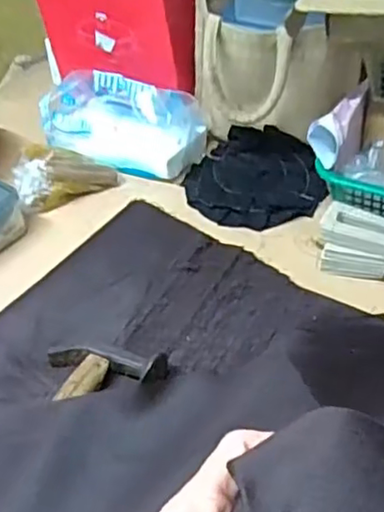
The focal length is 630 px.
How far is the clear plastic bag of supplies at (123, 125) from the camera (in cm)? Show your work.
Edge pixels: (39, 102), (206, 149)
True span ≈ 23.7 cm
Span in the image = √((206 − 39)² + (149 − 102)²) = 173 px
Depth = focal length × true span ÷ span in the image = 630 × 23.7 ÷ 173 = 86.3 cm
